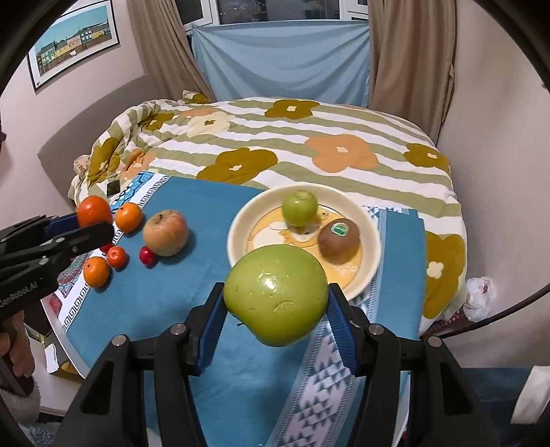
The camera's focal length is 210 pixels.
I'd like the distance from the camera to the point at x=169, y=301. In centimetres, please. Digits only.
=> 26.4
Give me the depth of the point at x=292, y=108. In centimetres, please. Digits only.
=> 99.1
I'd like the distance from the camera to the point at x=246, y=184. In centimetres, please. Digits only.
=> 65.0
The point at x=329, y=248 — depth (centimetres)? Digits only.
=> 25.6
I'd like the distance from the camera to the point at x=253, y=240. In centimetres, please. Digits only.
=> 30.6
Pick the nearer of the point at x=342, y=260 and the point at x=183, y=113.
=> point at x=342, y=260
